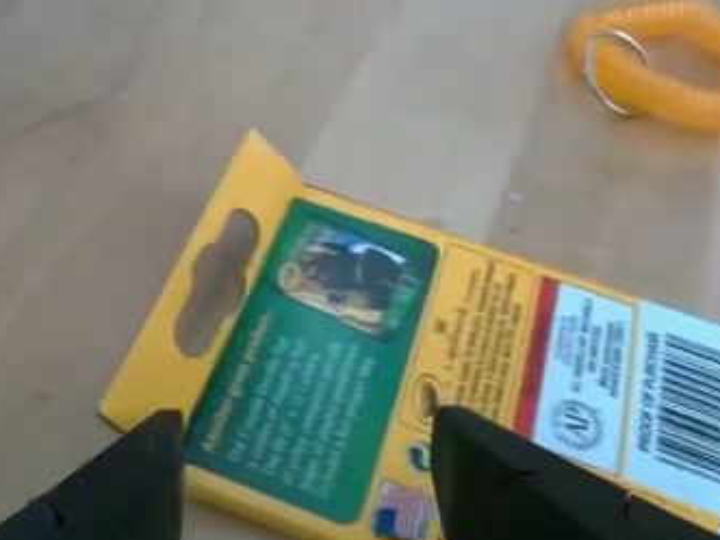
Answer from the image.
(1) depth check: the point at (5, 478) beyond the point at (332, 40)?
Solution: No
(2) Is it the point at (538, 183) or the point at (515, 326) that's farther from the camera?
Solution: The point at (538, 183)
(3) Depth of the point at (40, 27) from the viewer?
Solution: About 18.4 cm
